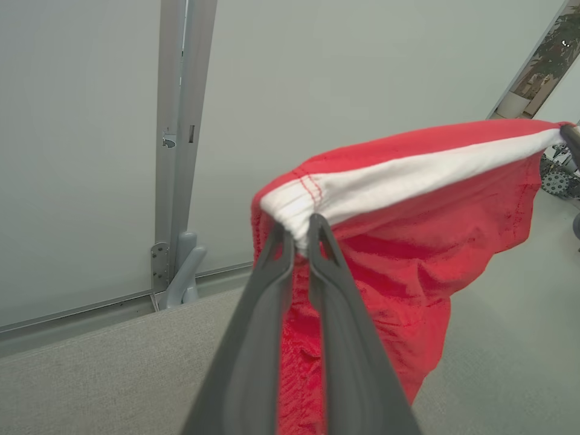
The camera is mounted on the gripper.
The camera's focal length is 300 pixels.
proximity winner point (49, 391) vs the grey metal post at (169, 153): Point (49, 391)
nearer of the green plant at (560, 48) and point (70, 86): Point (70, 86)
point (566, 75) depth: 321.6 cm
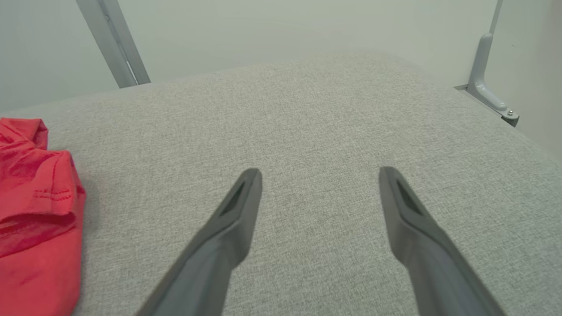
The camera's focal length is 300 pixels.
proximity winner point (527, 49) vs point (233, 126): Point (233, 126)
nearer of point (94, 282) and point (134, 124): Point (94, 282)
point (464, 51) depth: 84.5 cm
